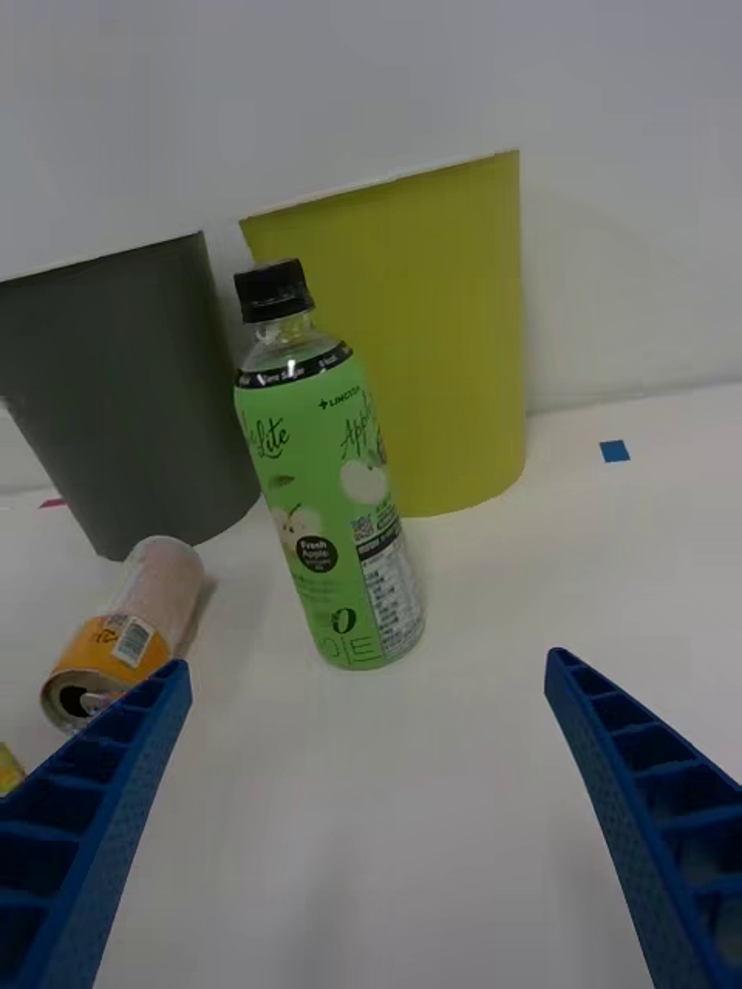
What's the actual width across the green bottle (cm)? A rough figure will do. 6 centimeters.
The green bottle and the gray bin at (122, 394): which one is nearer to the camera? The green bottle.
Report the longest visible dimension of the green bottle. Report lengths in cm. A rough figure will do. 21 centimeters.
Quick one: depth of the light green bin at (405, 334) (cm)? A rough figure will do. 38 centimeters.
